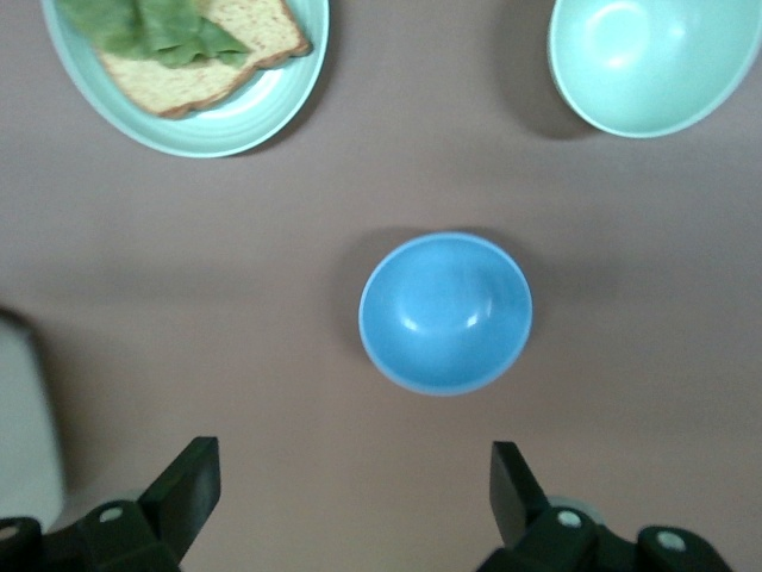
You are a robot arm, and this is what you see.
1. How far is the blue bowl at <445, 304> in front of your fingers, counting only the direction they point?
24.0 cm
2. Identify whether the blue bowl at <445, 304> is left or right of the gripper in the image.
right
